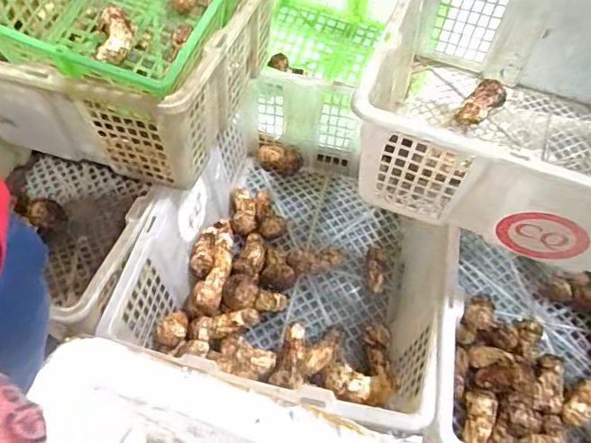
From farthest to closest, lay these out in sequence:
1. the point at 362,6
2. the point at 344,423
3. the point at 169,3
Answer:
1. the point at 362,6
2. the point at 169,3
3. the point at 344,423

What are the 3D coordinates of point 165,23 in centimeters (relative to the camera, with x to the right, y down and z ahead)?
(-16.0, -24.2, 61.4)

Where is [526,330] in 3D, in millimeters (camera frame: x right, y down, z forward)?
(306, 145, 664)

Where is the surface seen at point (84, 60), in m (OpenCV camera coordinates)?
(-0.199, -0.152, 0.472)

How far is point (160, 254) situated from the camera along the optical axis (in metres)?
0.613

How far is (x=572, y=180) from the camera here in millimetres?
429

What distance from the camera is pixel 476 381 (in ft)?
2.065

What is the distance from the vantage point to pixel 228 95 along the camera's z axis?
655mm

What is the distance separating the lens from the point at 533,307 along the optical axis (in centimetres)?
71.3

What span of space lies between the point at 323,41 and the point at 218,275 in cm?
51.7

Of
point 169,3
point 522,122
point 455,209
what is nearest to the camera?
point 455,209

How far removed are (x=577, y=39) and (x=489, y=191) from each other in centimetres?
31.9

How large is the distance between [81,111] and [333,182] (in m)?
0.424

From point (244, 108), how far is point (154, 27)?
0.215m

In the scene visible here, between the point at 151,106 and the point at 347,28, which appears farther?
the point at 347,28

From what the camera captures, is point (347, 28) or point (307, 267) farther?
point (347, 28)

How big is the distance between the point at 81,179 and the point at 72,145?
234mm

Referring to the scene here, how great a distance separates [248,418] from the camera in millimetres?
344

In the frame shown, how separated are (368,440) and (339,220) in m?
0.482

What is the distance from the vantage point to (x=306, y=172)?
853mm

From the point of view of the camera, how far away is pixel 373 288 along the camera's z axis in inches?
27.95

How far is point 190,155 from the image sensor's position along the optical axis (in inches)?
23.08
